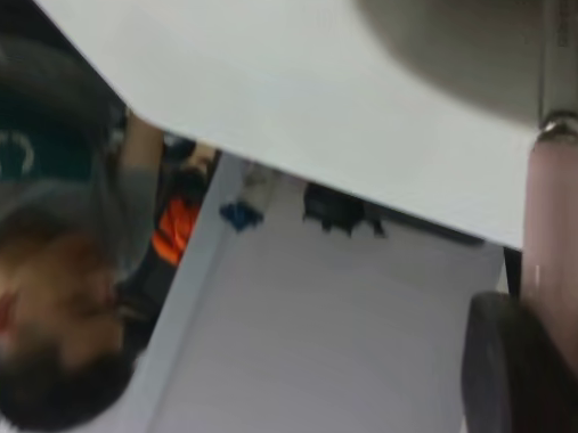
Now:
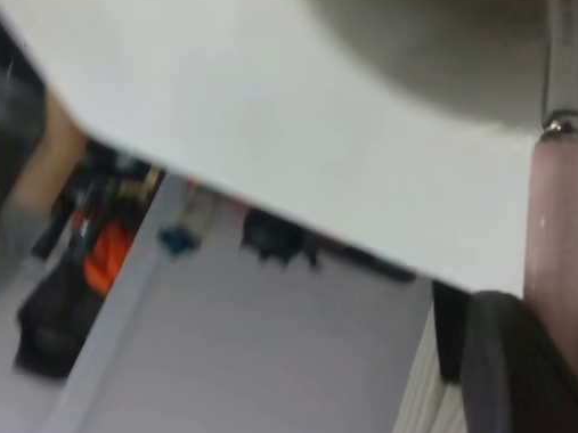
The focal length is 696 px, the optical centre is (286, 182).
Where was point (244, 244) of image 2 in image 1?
[307, 215]
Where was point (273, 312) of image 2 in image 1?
[340, 282]
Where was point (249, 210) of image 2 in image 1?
[309, 181]
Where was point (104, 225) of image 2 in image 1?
[167, 203]
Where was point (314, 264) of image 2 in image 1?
[379, 231]
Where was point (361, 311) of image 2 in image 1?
[430, 277]
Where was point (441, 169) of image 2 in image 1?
[512, 143]
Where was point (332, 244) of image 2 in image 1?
[395, 211]
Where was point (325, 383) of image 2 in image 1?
[397, 350]
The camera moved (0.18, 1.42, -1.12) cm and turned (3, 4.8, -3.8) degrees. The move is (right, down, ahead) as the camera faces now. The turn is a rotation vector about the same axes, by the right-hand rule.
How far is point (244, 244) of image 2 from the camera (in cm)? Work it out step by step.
Same point in image 1: (307, 215)
Lens distortion: small
Corrected for the turn = (307, 215) rotated by (-3, -4.8, 3.8) degrees = (245, 251)
Disparity in y = 251 - 244 = 7 px, too small to triangulate
Depth by eye ≈ 144.0 cm
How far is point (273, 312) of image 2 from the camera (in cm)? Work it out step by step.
Same point in image 1: (340, 282)
Lens distortion: small
Corrected for the turn = (340, 282) rotated by (-3, -4.8, 3.8) degrees = (274, 321)
Disparity in y = 321 - 312 = 9 px, too small to triangulate
Depth by eye ≈ 140.0 cm
